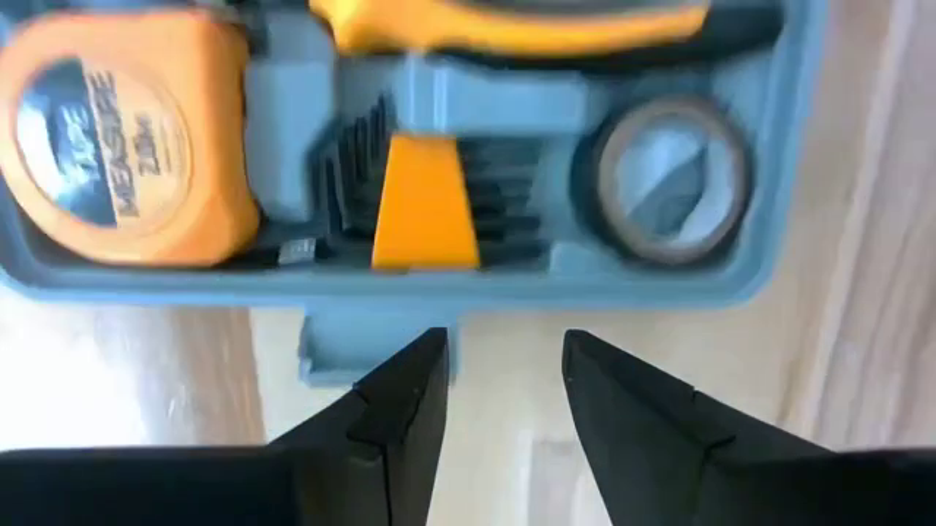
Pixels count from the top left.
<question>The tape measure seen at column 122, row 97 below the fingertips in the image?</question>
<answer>no</answer>
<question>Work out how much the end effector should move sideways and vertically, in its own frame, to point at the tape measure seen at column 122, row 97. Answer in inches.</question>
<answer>left 3.4 in, then up 2.2 in</answer>
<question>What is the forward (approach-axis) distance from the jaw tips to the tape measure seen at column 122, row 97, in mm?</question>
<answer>13 mm</answer>
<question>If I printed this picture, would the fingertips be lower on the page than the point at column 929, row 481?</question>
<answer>no</answer>
